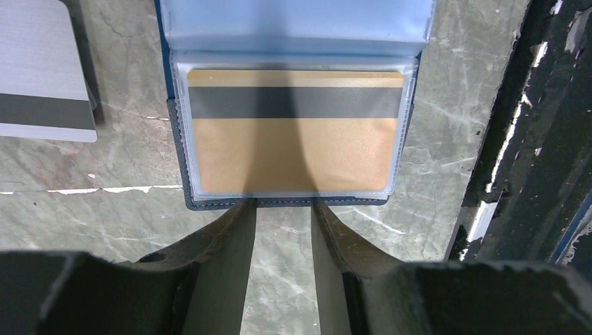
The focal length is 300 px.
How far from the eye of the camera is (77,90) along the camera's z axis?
11.7 cm

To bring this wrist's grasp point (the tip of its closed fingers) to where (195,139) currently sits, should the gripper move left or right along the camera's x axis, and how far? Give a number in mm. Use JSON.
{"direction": "left", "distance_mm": 36}

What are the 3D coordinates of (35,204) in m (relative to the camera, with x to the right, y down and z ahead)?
(-0.133, 0.018, 0.153)

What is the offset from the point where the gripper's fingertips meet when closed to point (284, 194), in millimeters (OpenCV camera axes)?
(1, -6, -7)

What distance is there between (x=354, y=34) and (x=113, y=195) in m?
0.137

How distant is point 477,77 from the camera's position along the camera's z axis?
133 millimetres

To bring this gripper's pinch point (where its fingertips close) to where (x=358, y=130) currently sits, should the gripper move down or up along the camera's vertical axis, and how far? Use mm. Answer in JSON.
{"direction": "up", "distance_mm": 34}

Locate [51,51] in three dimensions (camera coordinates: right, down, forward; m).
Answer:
(-0.090, -0.043, 0.110)

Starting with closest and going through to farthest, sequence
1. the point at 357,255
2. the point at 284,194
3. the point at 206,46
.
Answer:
the point at 357,255 → the point at 206,46 → the point at 284,194

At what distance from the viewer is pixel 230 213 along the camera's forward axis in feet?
0.380

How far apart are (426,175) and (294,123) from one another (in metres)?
0.079

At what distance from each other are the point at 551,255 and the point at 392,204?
0.118 meters

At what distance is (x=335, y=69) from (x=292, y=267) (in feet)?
0.402

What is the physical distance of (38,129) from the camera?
0.124m

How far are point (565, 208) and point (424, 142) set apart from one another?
0.336 feet

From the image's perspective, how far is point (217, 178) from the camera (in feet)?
0.445

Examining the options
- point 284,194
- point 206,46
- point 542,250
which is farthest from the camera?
point 542,250

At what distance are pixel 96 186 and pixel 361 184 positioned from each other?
13.1 cm

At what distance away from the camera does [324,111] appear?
124mm

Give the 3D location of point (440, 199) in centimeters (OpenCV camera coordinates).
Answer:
(8.1, 1.7, 16.6)

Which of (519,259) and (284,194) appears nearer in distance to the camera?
(284,194)

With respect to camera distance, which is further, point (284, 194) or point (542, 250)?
point (542, 250)

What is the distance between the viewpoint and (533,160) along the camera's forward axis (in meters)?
0.155

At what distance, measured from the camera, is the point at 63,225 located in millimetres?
160

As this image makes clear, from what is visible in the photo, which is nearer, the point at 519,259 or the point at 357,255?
the point at 357,255

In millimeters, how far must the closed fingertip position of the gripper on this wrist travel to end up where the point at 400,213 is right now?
69

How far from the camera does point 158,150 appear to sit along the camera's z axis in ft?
0.464
